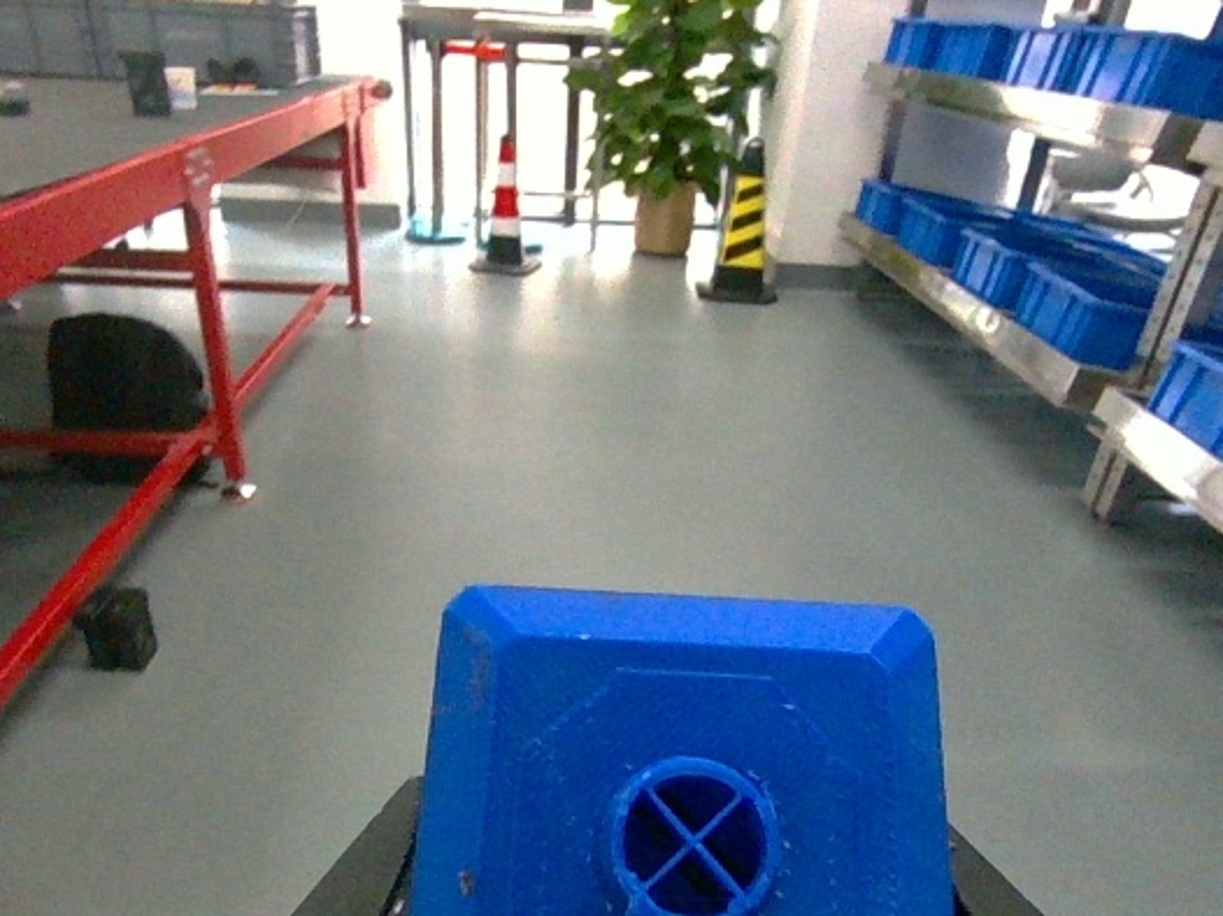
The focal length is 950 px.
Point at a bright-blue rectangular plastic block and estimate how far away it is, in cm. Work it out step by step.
Location: (682, 893)
Edge pixels: (417, 849), (947, 849)
Size in the image = 947 - 417 = 530 px
Actual size ≈ 4.1 cm
Distance from the camera = focal length × actual size / size in the image = 950 × 4.1 / 530 = 7.3 cm
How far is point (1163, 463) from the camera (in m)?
1.998
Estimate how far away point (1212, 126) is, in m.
1.905
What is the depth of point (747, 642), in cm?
7.5
